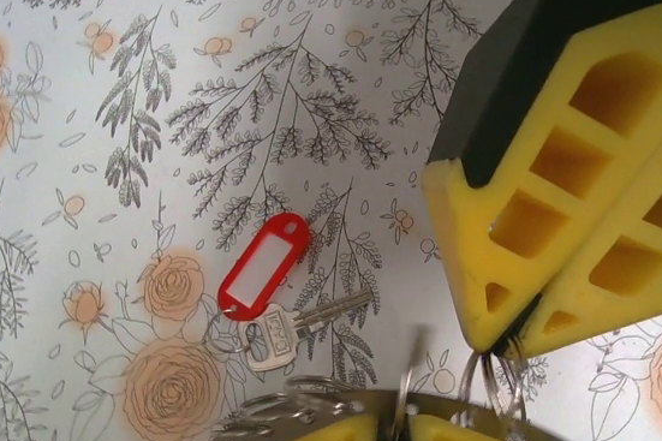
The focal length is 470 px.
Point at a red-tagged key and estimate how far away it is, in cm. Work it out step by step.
Pixel: (245, 291)
Opposite edges: (228, 317), (297, 216)
Apparent size = sqrt((297 - 228)^2 + (317 - 216)^2) = 122 px
Physical size: about 4.8 cm
Distance from the camera = focal length * physical size / apparent size = 470 * 4.8 / 122 = 18.5 cm
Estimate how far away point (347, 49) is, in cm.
21.7
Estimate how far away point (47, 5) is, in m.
0.246
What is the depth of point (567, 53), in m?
0.063
